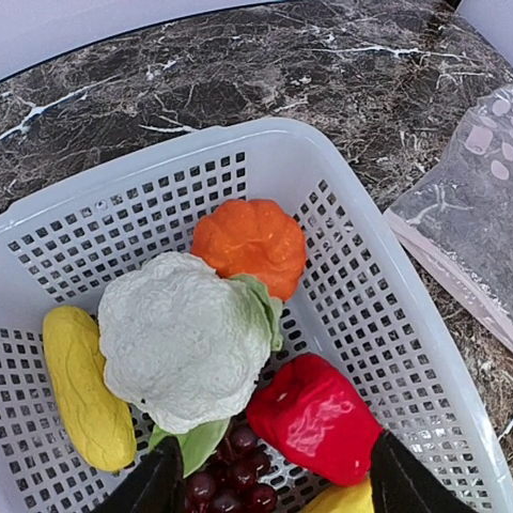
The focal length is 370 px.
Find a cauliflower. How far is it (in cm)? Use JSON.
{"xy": [189, 336], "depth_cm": 17.4}
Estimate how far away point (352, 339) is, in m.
0.258
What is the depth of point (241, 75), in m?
0.379
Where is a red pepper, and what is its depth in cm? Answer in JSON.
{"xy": [311, 414], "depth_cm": 19.7}
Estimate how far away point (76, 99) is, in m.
0.339
